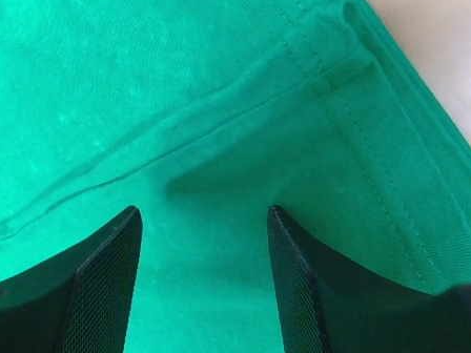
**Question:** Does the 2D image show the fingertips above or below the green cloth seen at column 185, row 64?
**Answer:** below

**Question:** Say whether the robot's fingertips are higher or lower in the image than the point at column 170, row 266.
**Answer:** higher

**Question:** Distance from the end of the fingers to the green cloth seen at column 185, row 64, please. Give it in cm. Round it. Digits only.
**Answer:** 5

